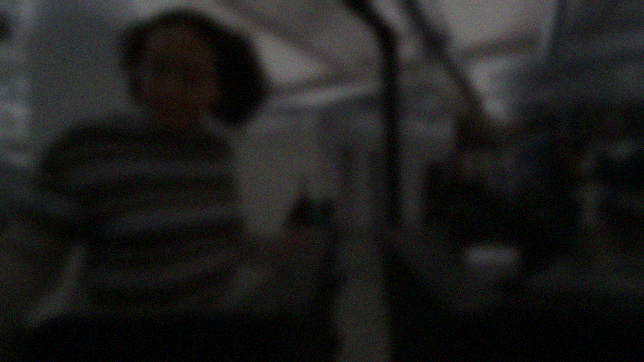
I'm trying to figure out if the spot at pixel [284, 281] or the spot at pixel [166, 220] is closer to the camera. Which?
the spot at pixel [284, 281]
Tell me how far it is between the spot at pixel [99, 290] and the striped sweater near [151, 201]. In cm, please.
19.9 centimetres
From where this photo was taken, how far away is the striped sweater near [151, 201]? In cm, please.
63.4 centimetres
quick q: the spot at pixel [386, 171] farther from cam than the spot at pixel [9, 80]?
nope
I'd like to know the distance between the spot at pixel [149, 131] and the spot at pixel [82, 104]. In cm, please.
258.1 centimetres
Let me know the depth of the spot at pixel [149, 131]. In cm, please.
65.9 centimetres
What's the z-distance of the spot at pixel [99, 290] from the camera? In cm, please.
62.5 centimetres
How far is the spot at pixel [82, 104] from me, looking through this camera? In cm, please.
260.7 centimetres
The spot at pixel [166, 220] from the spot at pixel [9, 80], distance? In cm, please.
326.7 centimetres
